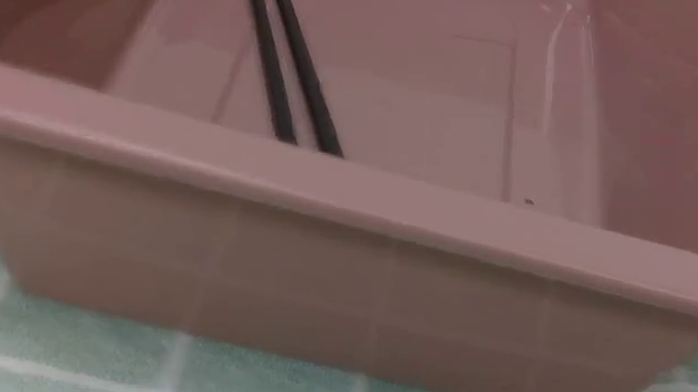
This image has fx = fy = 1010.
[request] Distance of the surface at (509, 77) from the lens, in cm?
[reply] 39.2 cm
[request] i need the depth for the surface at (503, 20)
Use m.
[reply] 0.422 m
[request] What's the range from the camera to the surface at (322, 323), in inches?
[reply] 9.6 in
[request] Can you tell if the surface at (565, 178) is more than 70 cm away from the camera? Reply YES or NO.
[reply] NO
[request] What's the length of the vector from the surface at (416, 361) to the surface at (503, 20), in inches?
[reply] 8.2 in
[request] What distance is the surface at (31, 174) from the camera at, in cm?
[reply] 21.2 cm
